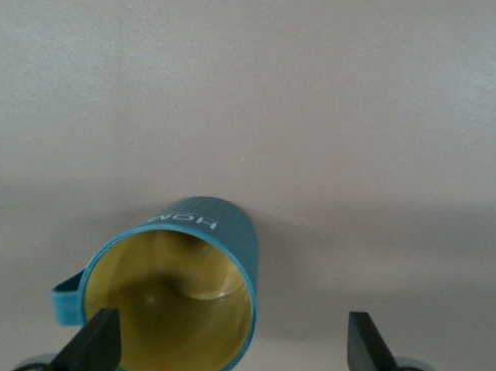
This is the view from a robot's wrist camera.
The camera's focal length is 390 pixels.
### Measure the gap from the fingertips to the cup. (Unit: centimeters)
12.0 cm.

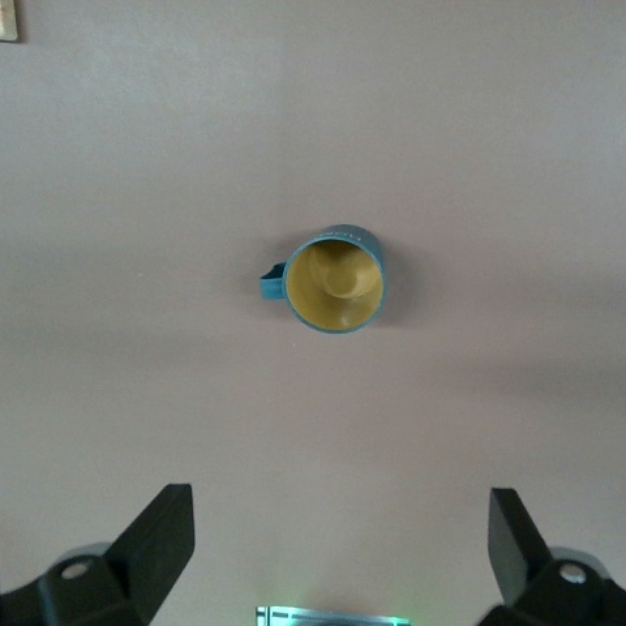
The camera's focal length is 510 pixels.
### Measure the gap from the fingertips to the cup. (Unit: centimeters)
35.1 cm.

